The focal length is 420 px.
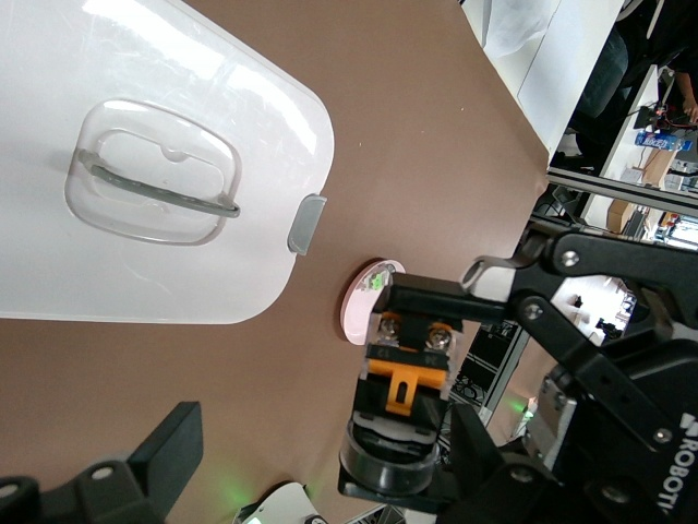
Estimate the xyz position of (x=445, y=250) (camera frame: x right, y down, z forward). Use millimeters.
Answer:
(221, -38, 1005)

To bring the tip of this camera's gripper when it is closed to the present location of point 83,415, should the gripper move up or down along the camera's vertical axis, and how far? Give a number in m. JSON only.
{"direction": "down", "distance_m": 0.115}

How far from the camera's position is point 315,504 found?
1008mm

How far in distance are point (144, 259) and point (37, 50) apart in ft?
0.485

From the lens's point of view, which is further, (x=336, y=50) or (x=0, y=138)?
(x=336, y=50)

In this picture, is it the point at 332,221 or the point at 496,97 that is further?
the point at 496,97

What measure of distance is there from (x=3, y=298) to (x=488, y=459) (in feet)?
1.001

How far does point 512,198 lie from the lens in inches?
45.98

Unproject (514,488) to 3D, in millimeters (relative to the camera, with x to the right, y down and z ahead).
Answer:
(38, 52, 99)

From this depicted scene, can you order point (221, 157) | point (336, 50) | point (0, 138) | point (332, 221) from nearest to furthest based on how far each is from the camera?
point (0, 138) < point (221, 157) < point (336, 50) < point (332, 221)

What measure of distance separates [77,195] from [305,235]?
0.206 meters

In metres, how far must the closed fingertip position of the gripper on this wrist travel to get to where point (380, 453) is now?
0.031

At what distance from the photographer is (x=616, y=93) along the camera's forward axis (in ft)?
6.326

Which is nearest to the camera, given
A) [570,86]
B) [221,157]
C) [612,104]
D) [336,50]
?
[221,157]

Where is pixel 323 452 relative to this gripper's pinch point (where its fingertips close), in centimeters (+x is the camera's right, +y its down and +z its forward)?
(-5.5, 35.2, 77.6)

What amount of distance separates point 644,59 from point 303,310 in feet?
6.902

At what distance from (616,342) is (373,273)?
62.5 centimetres

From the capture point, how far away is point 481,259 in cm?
18.4

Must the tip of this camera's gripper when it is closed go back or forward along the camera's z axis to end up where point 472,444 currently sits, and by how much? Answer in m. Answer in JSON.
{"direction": "back", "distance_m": 0.044}

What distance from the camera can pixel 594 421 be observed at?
0.544 feet

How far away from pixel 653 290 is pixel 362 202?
572 mm

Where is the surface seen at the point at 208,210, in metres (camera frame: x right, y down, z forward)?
(-0.108, -0.042, 0.316)

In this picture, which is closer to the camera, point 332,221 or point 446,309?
point 446,309

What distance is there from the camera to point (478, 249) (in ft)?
3.726

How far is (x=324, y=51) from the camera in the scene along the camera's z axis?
552 millimetres

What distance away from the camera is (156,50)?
0.919ft

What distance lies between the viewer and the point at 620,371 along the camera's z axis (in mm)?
161
